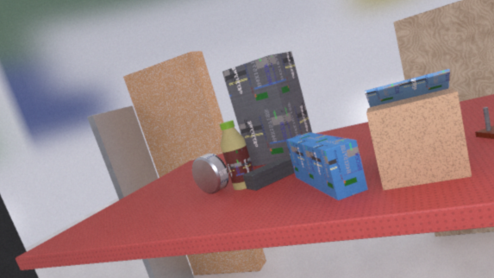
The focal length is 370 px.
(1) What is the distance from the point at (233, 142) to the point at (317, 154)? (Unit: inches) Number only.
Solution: 9.1
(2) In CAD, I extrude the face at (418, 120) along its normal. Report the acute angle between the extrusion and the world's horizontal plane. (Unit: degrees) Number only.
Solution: 0
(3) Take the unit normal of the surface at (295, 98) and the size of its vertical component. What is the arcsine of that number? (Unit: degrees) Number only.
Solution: 0
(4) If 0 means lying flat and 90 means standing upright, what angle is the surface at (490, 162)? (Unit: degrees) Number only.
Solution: 0
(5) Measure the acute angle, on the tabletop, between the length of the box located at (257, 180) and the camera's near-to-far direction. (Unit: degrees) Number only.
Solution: 62
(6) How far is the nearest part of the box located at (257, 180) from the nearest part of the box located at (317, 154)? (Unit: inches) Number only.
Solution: 1.3
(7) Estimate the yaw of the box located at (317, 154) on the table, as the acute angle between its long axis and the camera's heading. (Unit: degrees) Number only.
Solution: 10
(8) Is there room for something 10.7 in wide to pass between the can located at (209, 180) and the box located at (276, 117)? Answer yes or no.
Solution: no
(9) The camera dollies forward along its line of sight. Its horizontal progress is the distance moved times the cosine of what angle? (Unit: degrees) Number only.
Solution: 7
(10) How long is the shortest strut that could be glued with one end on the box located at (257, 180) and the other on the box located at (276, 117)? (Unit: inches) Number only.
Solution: 3.4
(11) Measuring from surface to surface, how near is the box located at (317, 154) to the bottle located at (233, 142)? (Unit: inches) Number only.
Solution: 3.7
